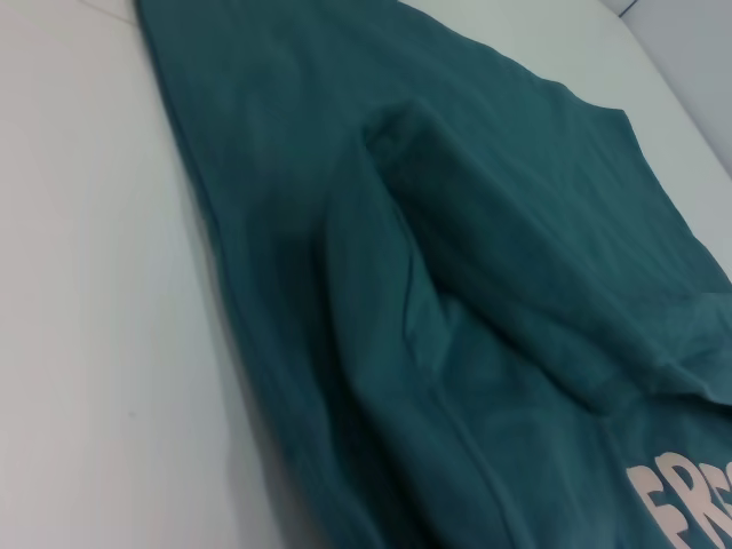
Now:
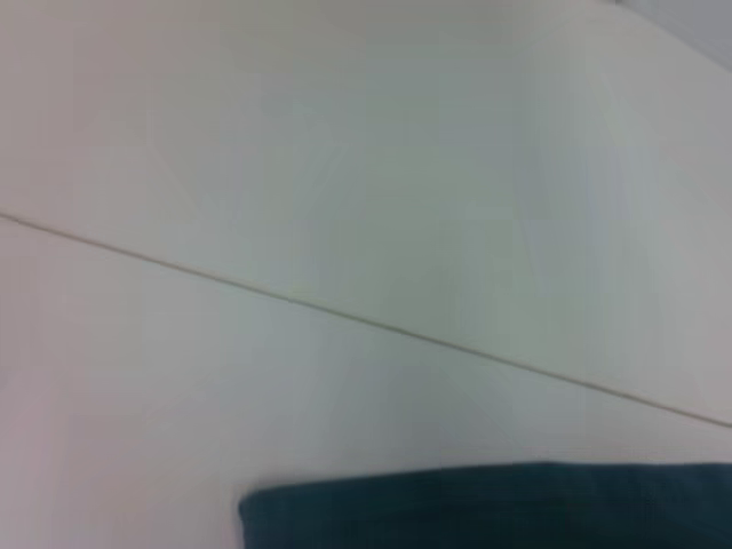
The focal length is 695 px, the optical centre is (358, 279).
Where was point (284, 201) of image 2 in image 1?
out of view
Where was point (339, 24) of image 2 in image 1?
out of view
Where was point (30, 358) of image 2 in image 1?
out of view
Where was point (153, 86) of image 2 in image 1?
out of view
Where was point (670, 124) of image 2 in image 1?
out of view
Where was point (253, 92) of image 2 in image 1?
out of view
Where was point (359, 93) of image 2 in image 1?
out of view
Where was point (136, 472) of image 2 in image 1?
out of view
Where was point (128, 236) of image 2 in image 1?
out of view
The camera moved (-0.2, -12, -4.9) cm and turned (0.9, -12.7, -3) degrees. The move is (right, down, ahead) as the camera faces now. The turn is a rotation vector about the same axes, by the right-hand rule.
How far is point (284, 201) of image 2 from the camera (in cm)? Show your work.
In image 1: out of view, so can't triangulate
Depth ≈ 38.2 cm
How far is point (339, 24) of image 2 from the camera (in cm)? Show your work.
In image 1: out of view, so can't triangulate
Depth ≈ 50.9 cm
